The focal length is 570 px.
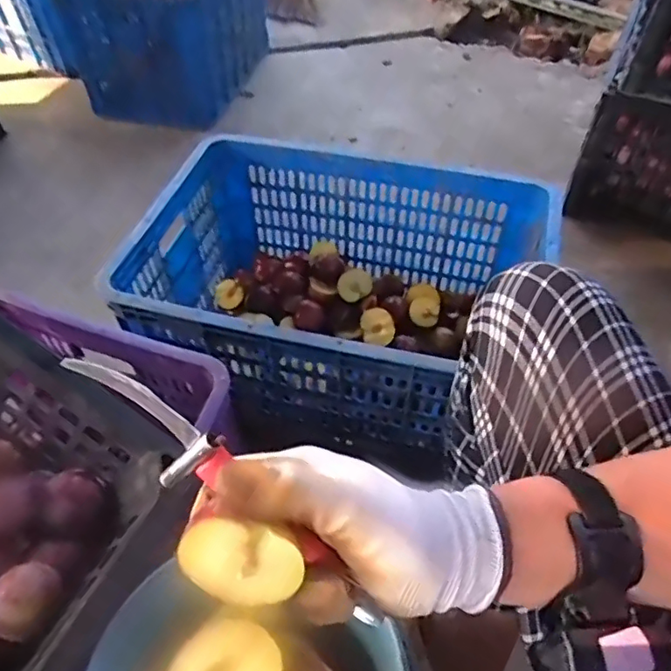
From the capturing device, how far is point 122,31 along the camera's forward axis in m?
1.320

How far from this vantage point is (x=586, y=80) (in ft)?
5.123

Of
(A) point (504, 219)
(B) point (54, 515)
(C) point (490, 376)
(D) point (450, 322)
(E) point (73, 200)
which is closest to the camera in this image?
(C) point (490, 376)

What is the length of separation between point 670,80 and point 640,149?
0.162 meters

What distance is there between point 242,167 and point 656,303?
903 millimetres

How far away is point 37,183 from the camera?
4.417 ft

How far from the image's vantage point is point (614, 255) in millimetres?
1213

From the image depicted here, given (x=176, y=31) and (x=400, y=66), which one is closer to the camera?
(x=176, y=31)

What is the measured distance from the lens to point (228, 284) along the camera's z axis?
3.350ft

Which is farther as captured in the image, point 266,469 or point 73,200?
point 73,200

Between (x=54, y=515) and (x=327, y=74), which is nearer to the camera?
(x=54, y=515)

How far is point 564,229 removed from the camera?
4.078 feet

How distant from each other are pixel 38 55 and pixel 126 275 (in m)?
1.344

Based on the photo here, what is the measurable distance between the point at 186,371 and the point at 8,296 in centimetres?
25.0

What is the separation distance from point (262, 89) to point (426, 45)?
0.511 meters

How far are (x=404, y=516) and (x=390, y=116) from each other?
1.430 metres

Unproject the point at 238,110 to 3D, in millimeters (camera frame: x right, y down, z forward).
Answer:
(-273, -637, 1609)

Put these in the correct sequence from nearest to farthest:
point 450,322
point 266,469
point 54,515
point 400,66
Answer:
point 266,469
point 54,515
point 450,322
point 400,66

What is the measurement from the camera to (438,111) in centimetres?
153.4

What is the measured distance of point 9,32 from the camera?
1681 millimetres

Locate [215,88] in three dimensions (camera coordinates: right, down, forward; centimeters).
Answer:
(-32.0, -65.7, 151.3)

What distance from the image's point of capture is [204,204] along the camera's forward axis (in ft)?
2.970

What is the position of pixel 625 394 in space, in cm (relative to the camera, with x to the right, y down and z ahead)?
(21.3, 4.3, 41.8)
